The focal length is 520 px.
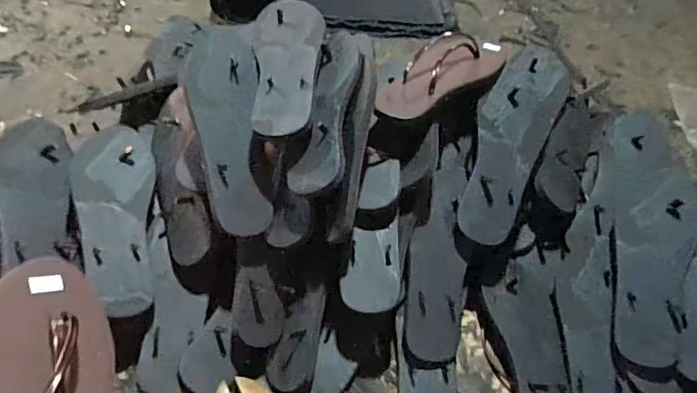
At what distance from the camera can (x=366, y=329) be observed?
0.697 m

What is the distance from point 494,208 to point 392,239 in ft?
0.469

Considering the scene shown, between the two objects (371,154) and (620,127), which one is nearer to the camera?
(371,154)

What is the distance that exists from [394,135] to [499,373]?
0.336m

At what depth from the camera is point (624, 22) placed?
1.343m

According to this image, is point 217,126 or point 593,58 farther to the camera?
point 593,58

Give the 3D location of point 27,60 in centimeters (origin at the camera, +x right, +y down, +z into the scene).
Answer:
(-62.2, -26.2, 100.3)

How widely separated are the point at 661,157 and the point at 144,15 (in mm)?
1025

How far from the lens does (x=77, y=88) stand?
3.172 feet

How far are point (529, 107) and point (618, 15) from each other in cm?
85.8

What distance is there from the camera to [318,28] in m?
0.671

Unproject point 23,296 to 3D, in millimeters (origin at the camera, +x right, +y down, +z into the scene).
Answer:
(-240, 74, 389)

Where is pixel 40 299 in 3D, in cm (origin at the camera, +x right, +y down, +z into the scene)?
(-23.2, 7.7, 39.6)

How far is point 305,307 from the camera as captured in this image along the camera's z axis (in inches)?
25.48

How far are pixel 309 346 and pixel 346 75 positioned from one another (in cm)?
33.9

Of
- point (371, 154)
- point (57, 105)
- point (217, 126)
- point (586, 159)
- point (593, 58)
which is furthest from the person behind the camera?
point (593, 58)

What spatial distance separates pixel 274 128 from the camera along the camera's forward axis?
59.2 cm

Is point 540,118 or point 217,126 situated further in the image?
point 540,118

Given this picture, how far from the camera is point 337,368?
0.650 m

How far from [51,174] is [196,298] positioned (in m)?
0.242

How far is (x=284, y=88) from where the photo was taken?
2.025 ft

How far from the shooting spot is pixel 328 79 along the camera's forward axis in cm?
65.1

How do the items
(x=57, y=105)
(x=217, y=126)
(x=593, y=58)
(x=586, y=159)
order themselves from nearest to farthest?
(x=217, y=126)
(x=586, y=159)
(x=57, y=105)
(x=593, y=58)
